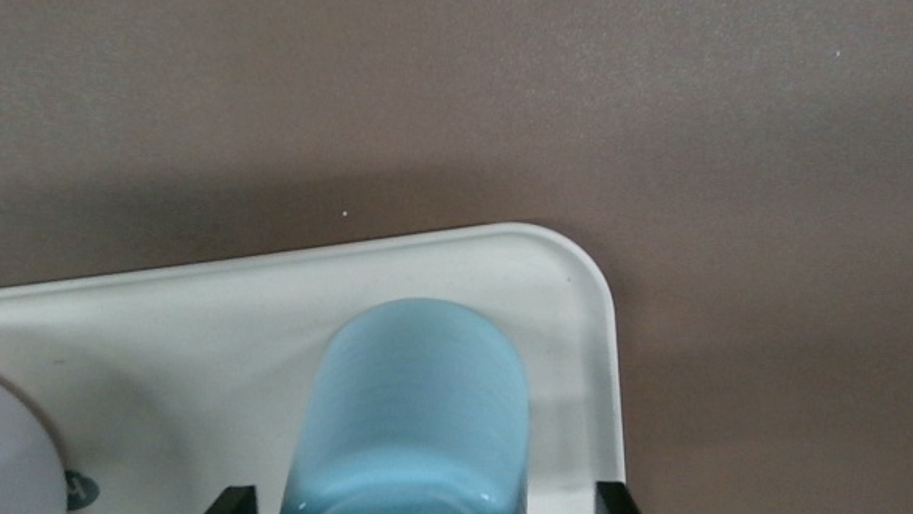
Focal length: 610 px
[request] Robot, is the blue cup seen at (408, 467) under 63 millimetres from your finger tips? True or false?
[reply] True.
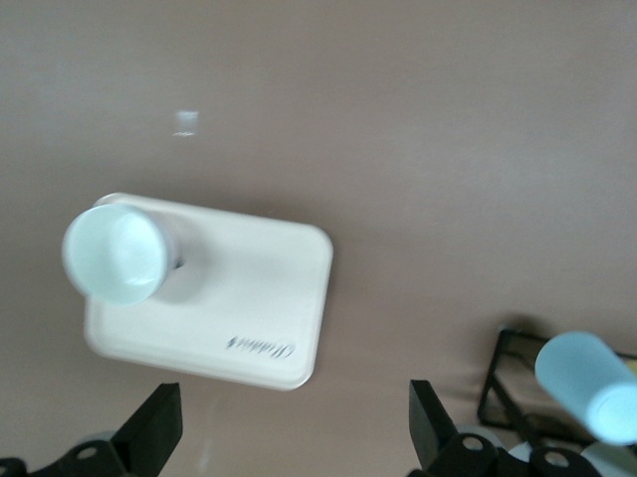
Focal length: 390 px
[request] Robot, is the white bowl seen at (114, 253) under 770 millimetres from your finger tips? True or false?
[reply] True.
